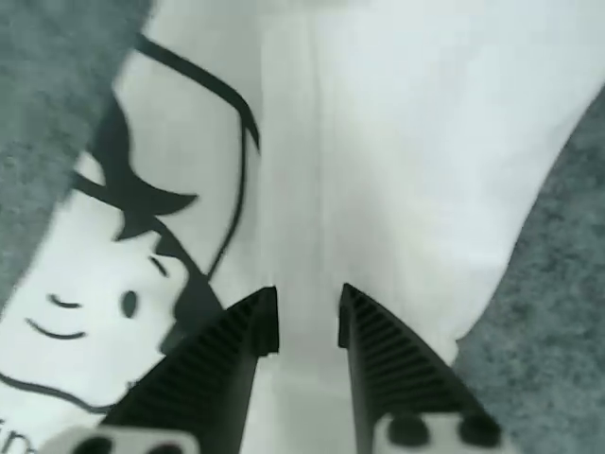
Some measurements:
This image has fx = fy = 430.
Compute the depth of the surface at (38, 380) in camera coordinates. The camera is 16.8 cm from the surface at (38, 380).
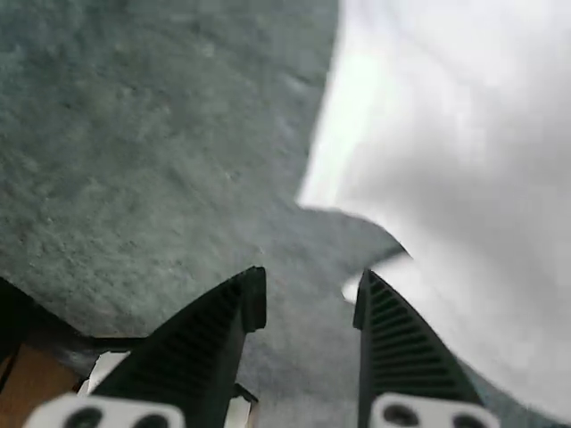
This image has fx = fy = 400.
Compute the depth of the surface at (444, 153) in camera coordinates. The camera is 15.0 cm from the surface at (444, 153).
